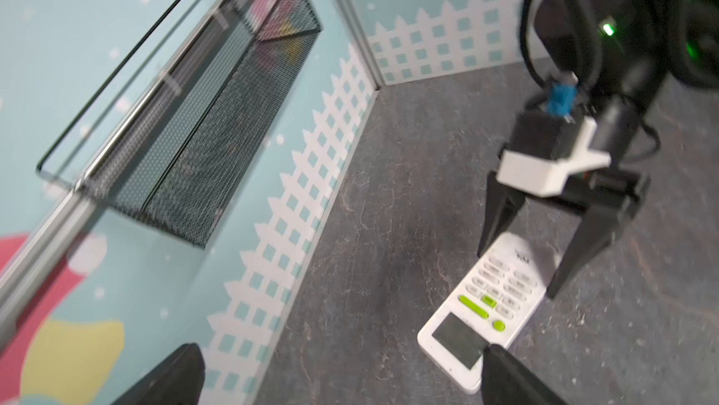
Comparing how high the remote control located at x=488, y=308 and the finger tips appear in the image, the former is higher.
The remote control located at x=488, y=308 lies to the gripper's right.
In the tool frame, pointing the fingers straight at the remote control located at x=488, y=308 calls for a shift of 128 mm right and 93 mm down.
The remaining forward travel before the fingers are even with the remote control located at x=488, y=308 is 110 mm.
